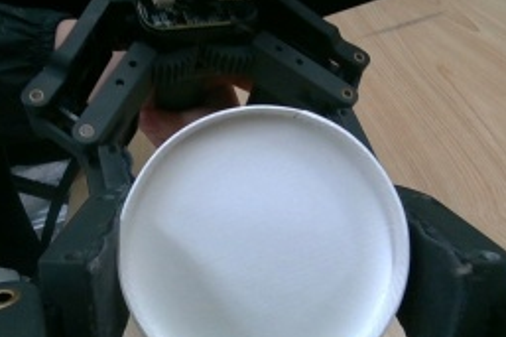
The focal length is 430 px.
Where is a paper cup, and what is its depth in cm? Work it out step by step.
Location: (264, 247)
Opposite edges: (121, 251), (408, 251)
Size in the image = 408 - 121 = 287 px
Real size: about 5.2 cm
Distance = focal length * real size / size in the image = 430 * 5.2 / 287 = 7.8 cm
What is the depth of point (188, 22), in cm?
16.8
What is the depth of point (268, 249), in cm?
7.9
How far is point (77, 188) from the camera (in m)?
0.40
